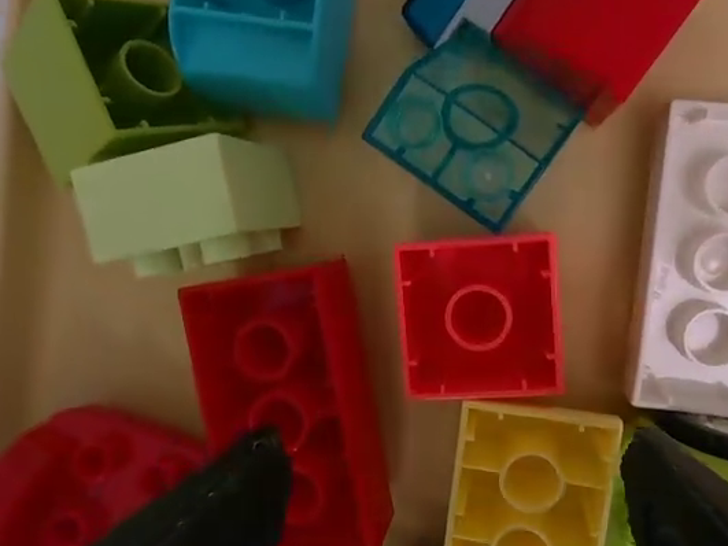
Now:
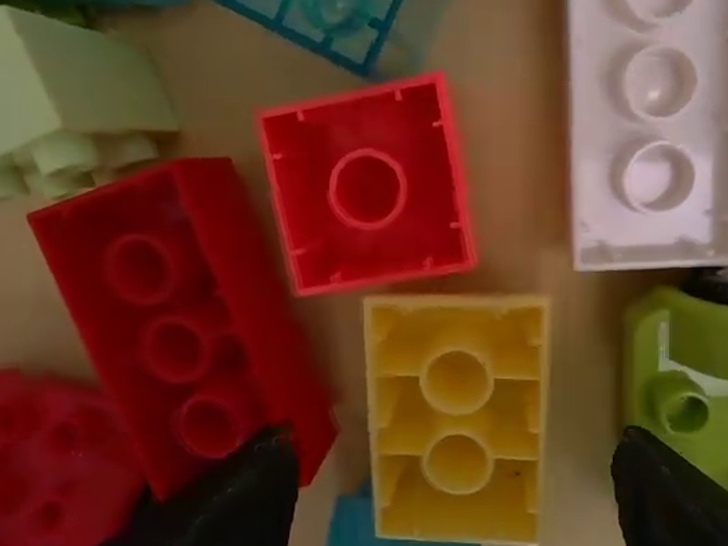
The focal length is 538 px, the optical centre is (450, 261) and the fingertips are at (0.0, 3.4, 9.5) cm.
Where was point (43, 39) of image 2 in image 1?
[234, 158]
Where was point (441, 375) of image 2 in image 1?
[516, 475]
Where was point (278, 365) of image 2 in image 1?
[363, 448]
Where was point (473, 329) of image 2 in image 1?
[551, 439]
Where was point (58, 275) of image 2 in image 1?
[192, 344]
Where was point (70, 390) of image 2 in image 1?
[164, 437]
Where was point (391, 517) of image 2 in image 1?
out of view
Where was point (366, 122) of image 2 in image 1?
[483, 263]
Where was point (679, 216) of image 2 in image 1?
[723, 371]
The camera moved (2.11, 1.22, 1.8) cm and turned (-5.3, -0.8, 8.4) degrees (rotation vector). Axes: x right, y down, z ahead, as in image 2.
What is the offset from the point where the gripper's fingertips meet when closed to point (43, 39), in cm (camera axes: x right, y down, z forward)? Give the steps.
Match in image 1: (234, 158)
Lens distortion: small
With the camera's turn undone = (234, 158) rotated by (5.3, 0.8, -8.4) degrees = (222, 139)
Disparity in x = 222 − 43 = 179 px
Pixels from centre = 222 − 450 = -228 px
Depth = (focal length × move right − pixels from centre × move ahead) ÷ disparity = (538 × 2.11 − (-228) × 1.8) ÷ 179 = (1135.18 − (-410.4)) ÷ 179 = 1545.58 ÷ 179 = 8.6 cm
Right of the camera = (x − centre x) × depth ÷ focal length = (43 − 450) × 8.6 ÷ 538 = -6.5 cm
Down from the camera = (y − centre y) × depth ÷ focal length = (39 − 261) × 8.6 ÷ 538 = -3.5 cm
From the fingertips = (right, down, depth) − fingertips = (-6.5, -3.5, 8.6) − (0.0, 3.4, 9.5) = (-6.5, -6.9, -0.9) cm
Would closing now pinch that exact spot? no
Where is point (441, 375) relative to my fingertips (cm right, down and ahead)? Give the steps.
Match in image 1: (516, 475)
Lens distortion: small
With the camera's turn undone = (516, 475) rotated by (5.3, 0.8, -8.4) degrees = (548, 408)
Disparity in x = 548 − 441 = 107 px
Pixels from centre = 548 − 450 = 98 px
Depth = (focal length × move right − pixels from centre × move ahead) ÷ disparity = (538 × 2.11 − 98 × 1.8) ÷ 107 = (1135.18 − 176.4) ÷ 107 = 958.78 ÷ 107 = 9.0 cm
Right of the camera = (x − centre x) × depth ÷ focal length = (441 − 450) × 9.0 ÷ 538 = -0.2 cm
Down from the camera = (y − centre y) × depth ÷ focal length = (375 − 261) × 9.0 ÷ 538 = 1.9 cm
From the fingertips = (right, down, depth) − fingertips = (-0.2, 1.9, 9.0) − (0.0, 3.4, 9.5) = (-0.2, -1.5, -0.5) cm
Would closing now pinch that exact spot? maybe
